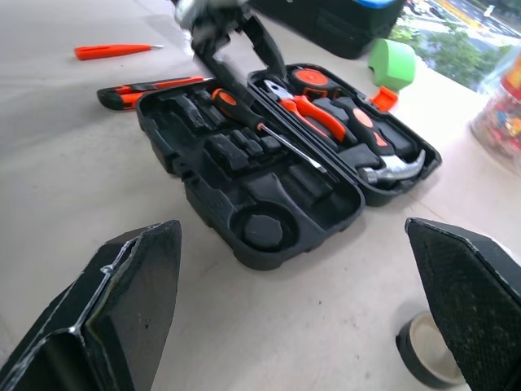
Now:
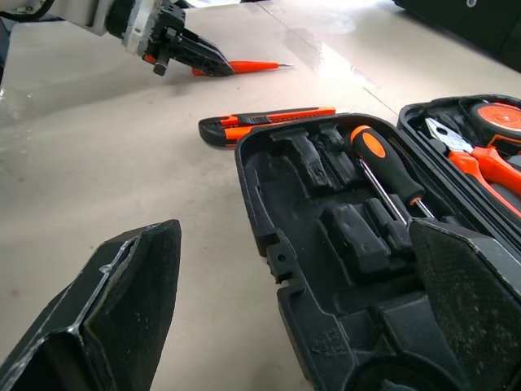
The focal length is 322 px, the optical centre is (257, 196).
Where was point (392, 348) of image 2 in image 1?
[254, 200]
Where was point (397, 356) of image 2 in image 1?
[257, 204]
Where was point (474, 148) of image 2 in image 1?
[293, 96]
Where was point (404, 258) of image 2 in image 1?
[258, 160]
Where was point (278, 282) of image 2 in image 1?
[183, 180]
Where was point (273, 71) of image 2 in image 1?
[149, 51]
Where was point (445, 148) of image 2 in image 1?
[277, 97]
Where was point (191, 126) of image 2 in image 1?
[89, 96]
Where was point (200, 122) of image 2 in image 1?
[98, 92]
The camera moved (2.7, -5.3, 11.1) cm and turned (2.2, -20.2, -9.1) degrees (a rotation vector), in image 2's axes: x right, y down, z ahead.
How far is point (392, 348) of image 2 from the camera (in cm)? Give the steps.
Same point in image 1: (254, 200)
Lens distortion: small
With the camera's turn undone = (254, 200) rotated by (-2.2, 20.2, 9.1) degrees = (370, 222)
Parallax in y = 222 - 348 = -126 px
Pixels from centre = 222 - 196 = 26 px
Depth = (focal length * move down - pixels from centre * move ahead) / parallax = (322 * (-5.3) - 26 * 11.1) / (-126) = (-1706.6 - 288.6) / (-126) = -1995.2 / (-126) = 15.8 cm
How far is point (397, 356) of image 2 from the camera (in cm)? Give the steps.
Same point in image 1: (257, 204)
Lens distortion: small
With the camera's turn undone = (257, 204) rotated by (-2.2, 20.2, 9.1) degrees = (373, 227)
Parallax in y = 227 - 356 = -129 px
Pixels from centre = 227 - 196 = 31 px
Depth = (focal length * move down - pixels from centre * move ahead) / parallax = (322 * (-5.3) - 31 * 11.1) / (-129) = (-1706.6 - 344.1) / (-129) = -2050.7 / (-129) = 15.9 cm
